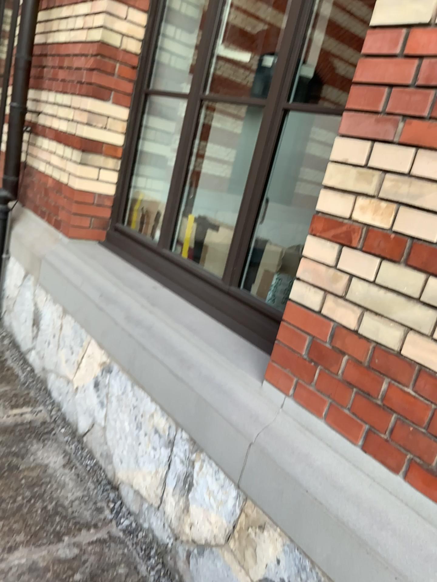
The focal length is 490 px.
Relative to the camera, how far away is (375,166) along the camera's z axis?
127cm

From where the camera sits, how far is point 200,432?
166cm

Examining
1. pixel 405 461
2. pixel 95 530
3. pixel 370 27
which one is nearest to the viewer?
pixel 405 461

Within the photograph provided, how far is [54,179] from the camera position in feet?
9.85

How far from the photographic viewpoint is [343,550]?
1205 mm

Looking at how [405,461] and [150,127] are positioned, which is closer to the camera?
[405,461]

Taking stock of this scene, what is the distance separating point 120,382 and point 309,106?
1353mm

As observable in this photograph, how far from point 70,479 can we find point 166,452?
1.89 ft

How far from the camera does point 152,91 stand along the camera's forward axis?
2697 millimetres

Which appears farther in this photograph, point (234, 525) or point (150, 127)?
point (150, 127)

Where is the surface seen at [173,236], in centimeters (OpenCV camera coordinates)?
(-24, -25, 256)

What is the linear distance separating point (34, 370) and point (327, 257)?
210cm

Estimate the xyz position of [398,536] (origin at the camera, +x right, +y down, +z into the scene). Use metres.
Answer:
(0.43, 0.60, 1.15)

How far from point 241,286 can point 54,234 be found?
1469 millimetres

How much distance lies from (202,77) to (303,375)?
5.13 feet

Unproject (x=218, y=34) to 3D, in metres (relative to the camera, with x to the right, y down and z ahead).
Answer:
(0.00, -1.25, 2.42)

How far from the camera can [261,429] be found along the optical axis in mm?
1481

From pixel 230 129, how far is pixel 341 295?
185cm

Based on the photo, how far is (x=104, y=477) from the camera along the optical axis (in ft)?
7.14

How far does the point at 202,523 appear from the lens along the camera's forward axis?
1.66 metres

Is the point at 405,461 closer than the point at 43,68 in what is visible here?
Yes

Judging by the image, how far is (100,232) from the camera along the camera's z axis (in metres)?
2.83

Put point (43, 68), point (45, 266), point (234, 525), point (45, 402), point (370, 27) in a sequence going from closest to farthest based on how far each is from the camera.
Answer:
point (370, 27) → point (234, 525) → point (45, 402) → point (45, 266) → point (43, 68)
